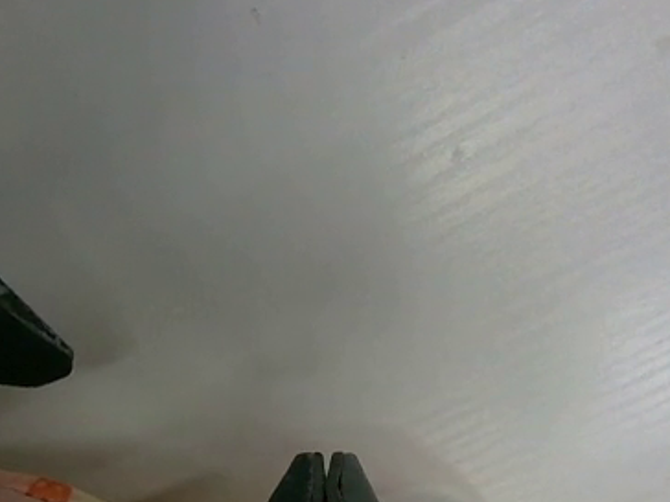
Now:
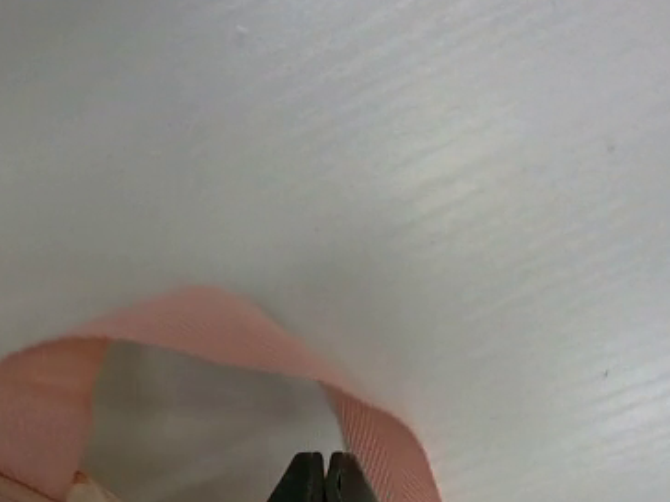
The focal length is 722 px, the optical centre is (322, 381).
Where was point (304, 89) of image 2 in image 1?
[520, 195]
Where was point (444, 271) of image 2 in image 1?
[637, 350]
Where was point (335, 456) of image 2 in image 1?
on the gripper
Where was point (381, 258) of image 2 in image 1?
[580, 340]
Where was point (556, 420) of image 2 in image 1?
out of view
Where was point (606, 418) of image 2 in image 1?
out of view
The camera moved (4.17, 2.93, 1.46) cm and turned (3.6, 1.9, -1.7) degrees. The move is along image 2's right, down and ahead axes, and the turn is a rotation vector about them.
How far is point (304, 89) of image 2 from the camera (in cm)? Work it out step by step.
Match in image 1: (520, 195)
Lens distortion: small
With the camera's turn undone = (520, 195) rotated by (-3.6, -1.9, 1.7) degrees = (497, 249)
Parallax in x = 497 - 304 = 193 px
Pixels from centre = 497 - 322 = 175 px
Depth = (focal length · move right - pixels from centre · move ahead) / parallax = (722 · 4.17 - 175 · 1.46) / 193 = (3010.74 - 255.5) / 193 = 2755.24 / 193 = 14.3 cm
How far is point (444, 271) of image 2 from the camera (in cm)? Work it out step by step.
Match in image 1: (637, 350)
Lens distortion: small
With the camera's turn undone = (637, 350) rotated by (-3.6, -1.9, 1.7) degrees = (609, 404)
Parallax in x = 609 - 444 = 165 px
Pixels from centre = 609 - 322 = 287 px
Depth = (focal length · move right - pixels from centre · move ahead) / parallax = (722 · 4.17 - 287 · 1.46) / 165 = (3010.74 - 419.02) / 165 = 2591.72 / 165 = 15.7 cm
